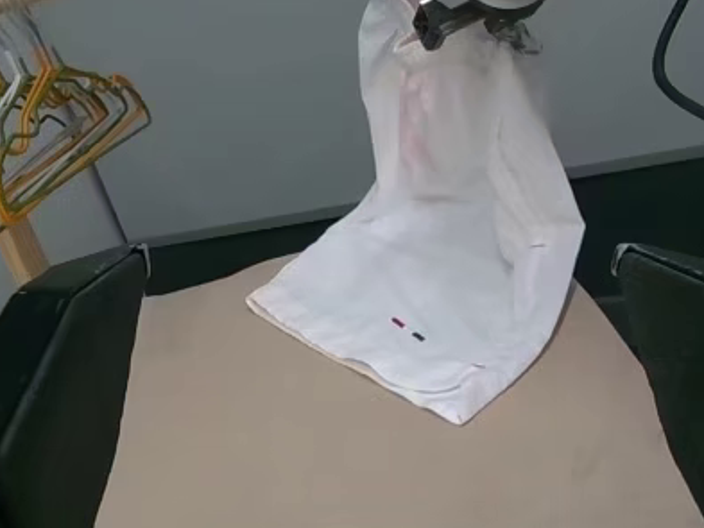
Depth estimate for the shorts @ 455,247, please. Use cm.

It's about 57.6 cm away.

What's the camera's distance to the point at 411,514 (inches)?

The camera is 13.7 in from the point at 411,514.

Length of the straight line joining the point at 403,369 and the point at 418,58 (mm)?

Approximately 256 mm.

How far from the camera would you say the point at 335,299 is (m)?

The camera is 0.558 m from the point at 335,299.

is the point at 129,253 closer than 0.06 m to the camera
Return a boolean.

false

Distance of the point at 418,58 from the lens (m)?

Its depth is about 0.562 m.

